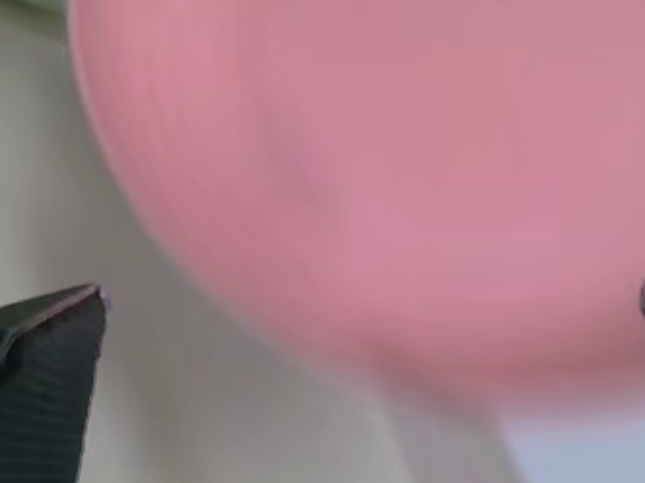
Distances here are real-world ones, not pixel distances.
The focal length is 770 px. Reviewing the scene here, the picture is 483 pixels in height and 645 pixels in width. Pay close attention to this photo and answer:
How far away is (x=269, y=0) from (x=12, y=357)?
0.174m

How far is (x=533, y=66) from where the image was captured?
0.220 meters

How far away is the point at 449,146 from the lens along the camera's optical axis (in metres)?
0.211

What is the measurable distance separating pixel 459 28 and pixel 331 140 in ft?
0.169

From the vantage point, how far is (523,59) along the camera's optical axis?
8.67 inches

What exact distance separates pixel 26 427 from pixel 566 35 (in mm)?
196

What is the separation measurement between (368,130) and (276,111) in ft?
0.085

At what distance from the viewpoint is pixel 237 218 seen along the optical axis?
196 mm

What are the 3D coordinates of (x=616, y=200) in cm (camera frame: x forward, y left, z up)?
(20.6, -7.8, 1.1)

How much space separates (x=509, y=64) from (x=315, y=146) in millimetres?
60

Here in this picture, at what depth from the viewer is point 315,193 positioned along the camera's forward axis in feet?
0.676

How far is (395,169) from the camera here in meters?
0.208

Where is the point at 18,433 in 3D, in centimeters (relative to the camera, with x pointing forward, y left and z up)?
(7.1, 2.9, -1.8)

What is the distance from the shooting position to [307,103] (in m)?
0.215

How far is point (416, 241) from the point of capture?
0.201 meters

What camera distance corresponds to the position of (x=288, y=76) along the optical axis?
0.713 feet

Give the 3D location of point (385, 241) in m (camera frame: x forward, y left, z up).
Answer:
(0.201, -0.016, 0.000)

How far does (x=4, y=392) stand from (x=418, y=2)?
187 mm
